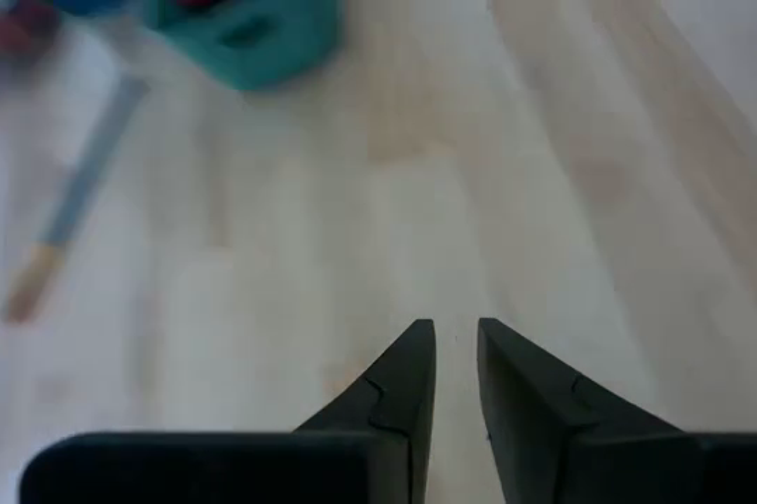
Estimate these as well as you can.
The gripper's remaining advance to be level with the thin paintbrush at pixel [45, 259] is 17.6 centimeters.
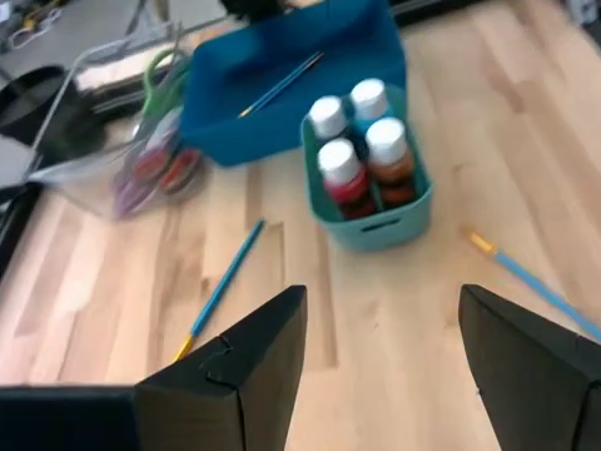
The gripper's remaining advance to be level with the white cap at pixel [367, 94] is 24.9 centimeters.
